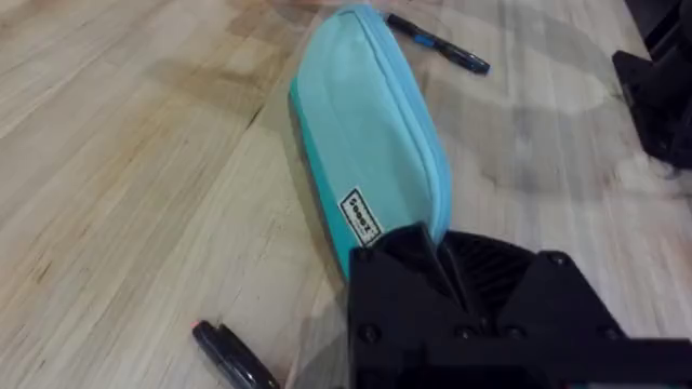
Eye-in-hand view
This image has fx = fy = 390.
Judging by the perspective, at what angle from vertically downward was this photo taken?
39 degrees

